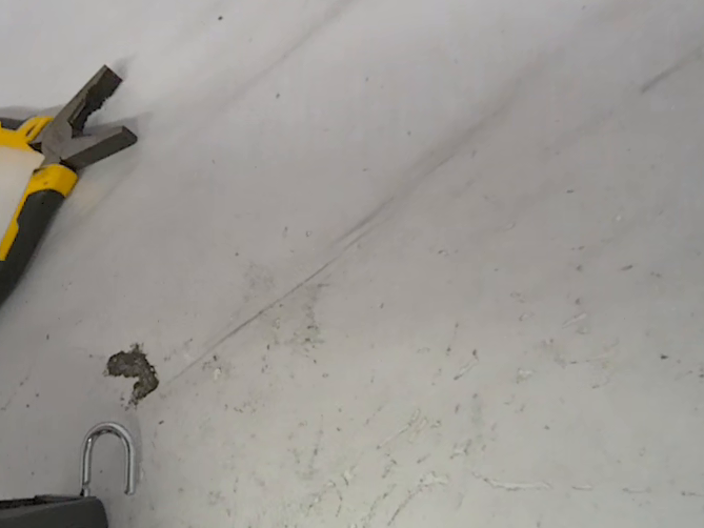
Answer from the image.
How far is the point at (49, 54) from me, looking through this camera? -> ~40.1 centimeters
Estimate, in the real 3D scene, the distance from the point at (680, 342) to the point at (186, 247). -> ~19.7 centimeters
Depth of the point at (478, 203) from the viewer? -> ~28.0 centimeters
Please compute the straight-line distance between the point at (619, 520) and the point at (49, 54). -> ~36.2 centimeters
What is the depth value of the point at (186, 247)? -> ~32.2 centimeters
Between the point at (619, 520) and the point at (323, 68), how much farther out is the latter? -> ~9.5 centimeters
